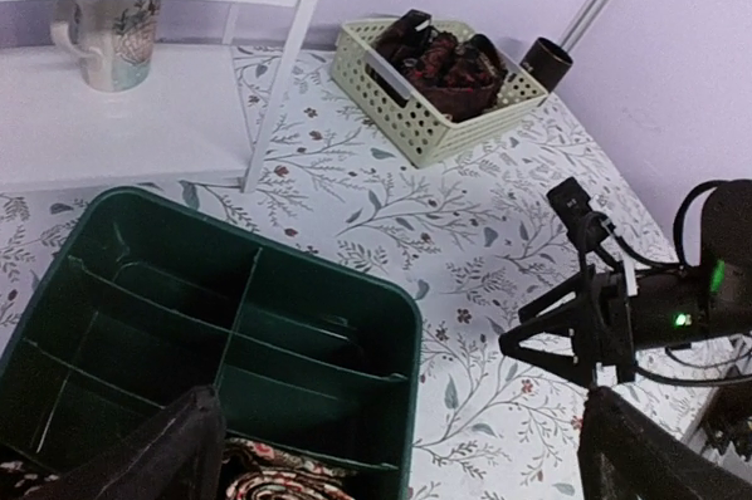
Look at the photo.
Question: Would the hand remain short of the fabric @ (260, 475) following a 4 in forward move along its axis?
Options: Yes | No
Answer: No

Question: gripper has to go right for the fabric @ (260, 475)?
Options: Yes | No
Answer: No

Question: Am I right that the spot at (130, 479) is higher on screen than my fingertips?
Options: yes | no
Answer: no

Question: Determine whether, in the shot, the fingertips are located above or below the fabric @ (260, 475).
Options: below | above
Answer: above

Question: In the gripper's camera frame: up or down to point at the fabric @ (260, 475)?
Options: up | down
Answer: down

